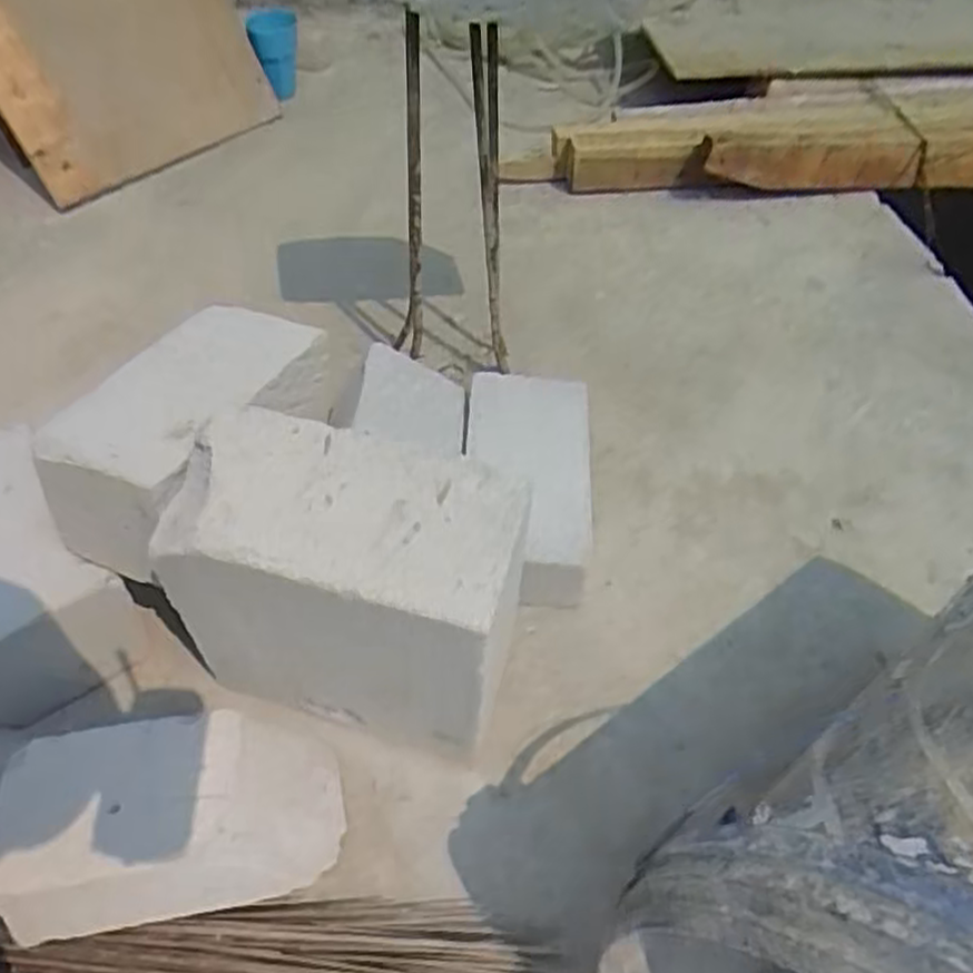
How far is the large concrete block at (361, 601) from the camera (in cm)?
54.6
